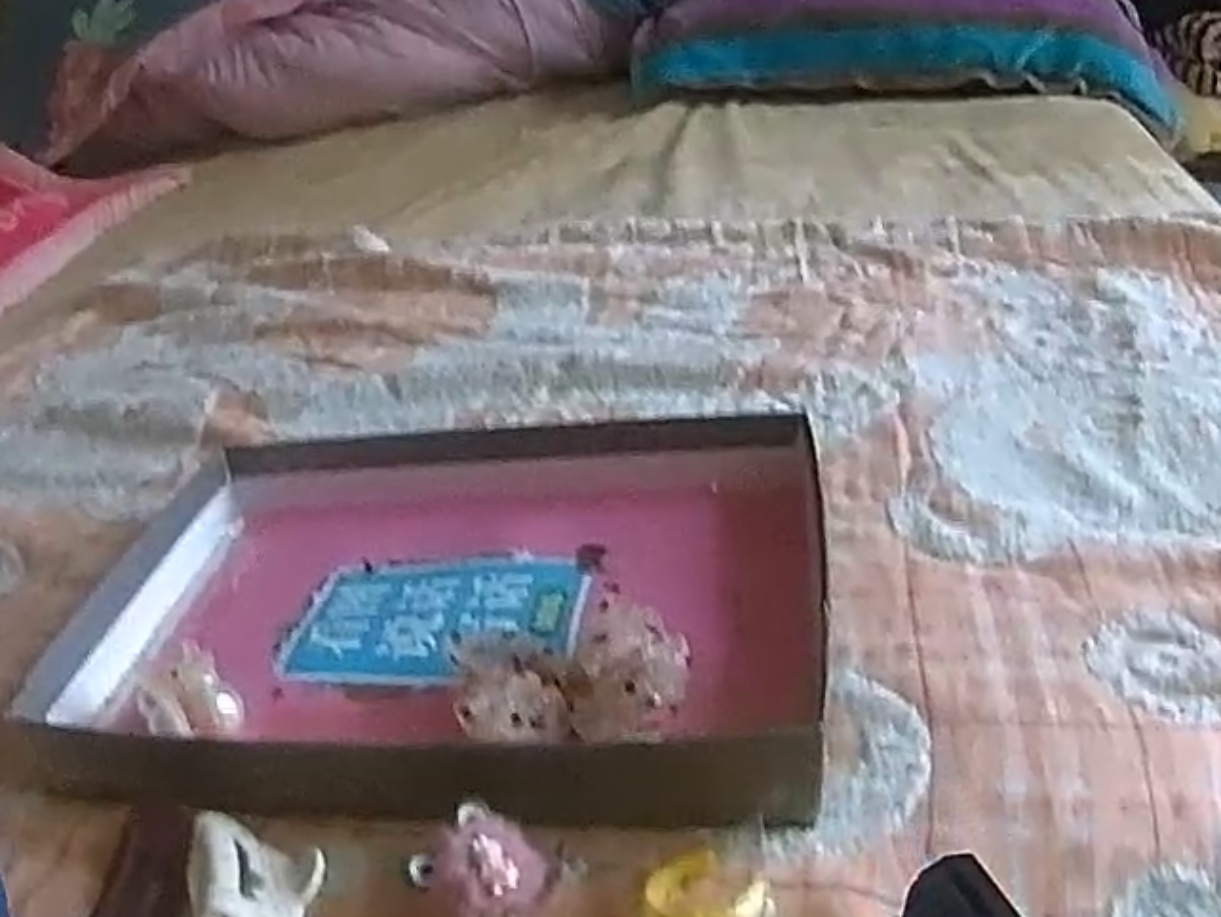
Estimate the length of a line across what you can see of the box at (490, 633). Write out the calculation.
Actual size ≈ 32.1 cm
Endpoints: (41, 659), (825, 615)
Size in pixels = √((825 − 41)² + (659 − 615)²) = 785 px
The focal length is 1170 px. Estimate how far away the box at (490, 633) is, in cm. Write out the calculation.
Depth = focal length × actual size / size in pixels = 1170 × 32.1 / 785 = 47.8 cm
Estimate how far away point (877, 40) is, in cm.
115.7
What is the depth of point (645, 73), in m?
1.273
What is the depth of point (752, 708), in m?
0.409
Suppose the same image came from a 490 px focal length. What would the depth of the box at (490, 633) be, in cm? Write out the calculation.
Depth = focal length × actual size / size in pixels = 490 × 32.1 / 785 = 20.0 cm
